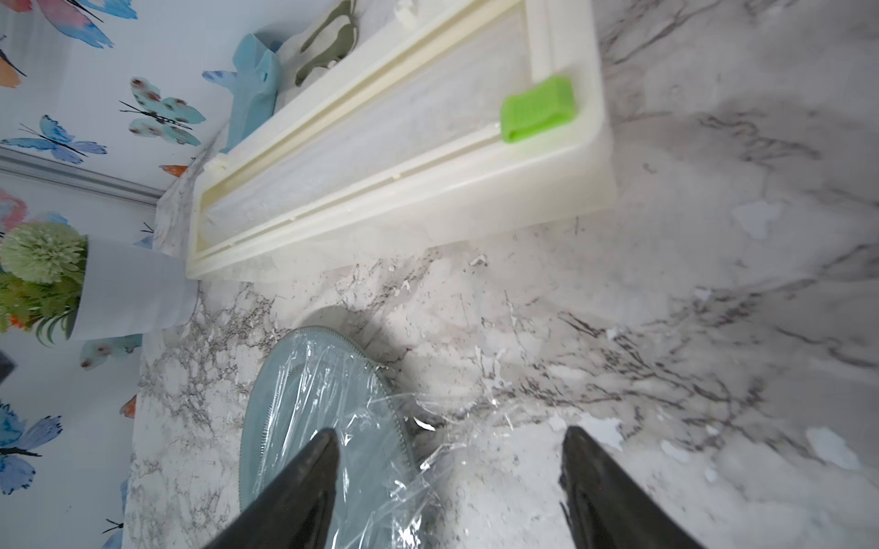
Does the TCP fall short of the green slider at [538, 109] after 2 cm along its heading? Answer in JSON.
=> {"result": true}
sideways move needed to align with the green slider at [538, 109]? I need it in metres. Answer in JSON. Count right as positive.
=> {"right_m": 0.029}
